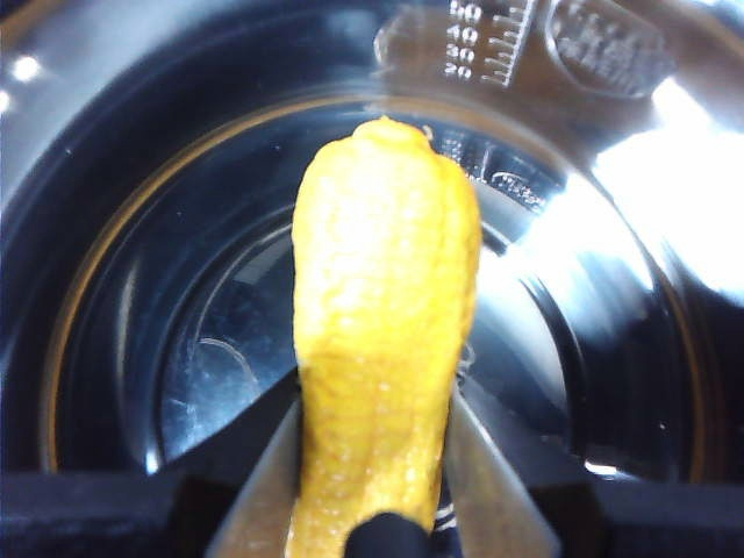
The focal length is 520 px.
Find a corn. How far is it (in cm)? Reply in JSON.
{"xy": [378, 349], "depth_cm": 10.0}
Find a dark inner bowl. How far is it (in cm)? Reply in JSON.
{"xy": [151, 301], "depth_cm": 16.4}
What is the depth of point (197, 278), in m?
0.169
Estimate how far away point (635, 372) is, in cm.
14.6
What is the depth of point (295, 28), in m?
0.118
